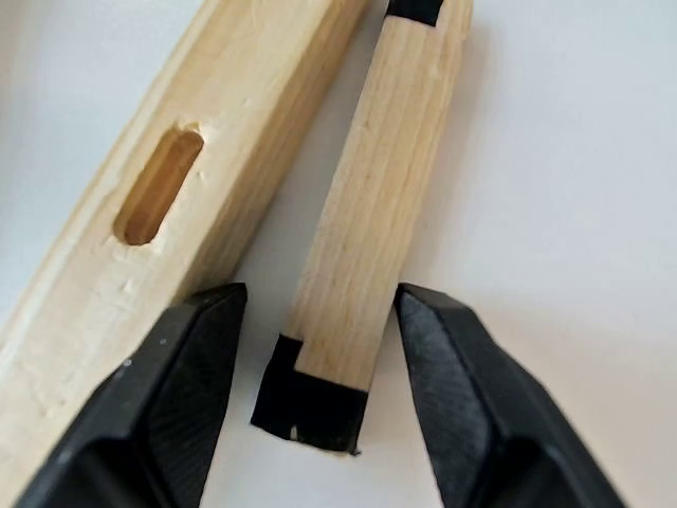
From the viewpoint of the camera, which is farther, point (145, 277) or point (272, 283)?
point (272, 283)

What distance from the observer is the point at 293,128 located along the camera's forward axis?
0.333 feet

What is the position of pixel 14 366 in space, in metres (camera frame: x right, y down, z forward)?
(-0.078, 0.023, 0.078)

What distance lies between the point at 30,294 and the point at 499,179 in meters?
0.14

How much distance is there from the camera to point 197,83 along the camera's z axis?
0.09m

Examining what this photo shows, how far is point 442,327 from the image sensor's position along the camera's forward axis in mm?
67

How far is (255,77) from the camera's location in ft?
0.30

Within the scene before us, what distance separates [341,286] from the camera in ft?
0.29

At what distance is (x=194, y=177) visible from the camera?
3.37 inches

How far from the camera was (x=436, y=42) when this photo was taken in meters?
0.10

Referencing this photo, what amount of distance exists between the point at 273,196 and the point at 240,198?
0.73 inches

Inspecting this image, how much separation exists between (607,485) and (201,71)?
0.13 m

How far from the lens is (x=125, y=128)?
0.09 m

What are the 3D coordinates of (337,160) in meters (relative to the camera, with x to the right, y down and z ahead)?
(0.002, -0.039, 0.111)

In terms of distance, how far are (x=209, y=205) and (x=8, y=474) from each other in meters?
0.08

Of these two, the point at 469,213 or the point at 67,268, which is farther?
the point at 469,213

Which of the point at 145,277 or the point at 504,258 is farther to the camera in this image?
the point at 504,258

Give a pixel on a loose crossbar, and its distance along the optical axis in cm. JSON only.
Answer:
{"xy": [360, 212], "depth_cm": 9.2}
